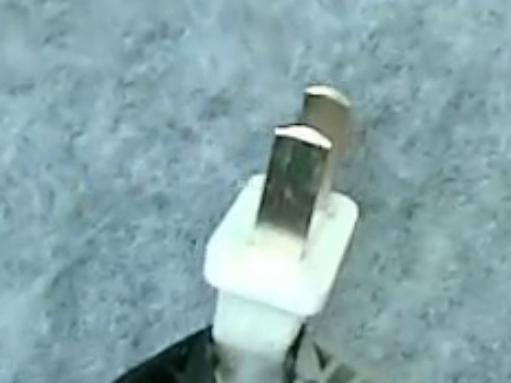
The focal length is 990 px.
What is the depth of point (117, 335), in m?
0.132
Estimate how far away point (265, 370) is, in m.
0.123
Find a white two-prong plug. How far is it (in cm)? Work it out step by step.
Position in the image: (276, 249)
Opposite edges: (208, 247), (322, 305)
Apparent span = sqrt((322 - 208)^2 + (305 - 247)^2) = 128 px
True span ≈ 1.5 cm
Depth = focal length * true span / apparent span = 990 * 1.5 / 128 = 11.6 cm
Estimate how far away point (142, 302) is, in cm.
13.2
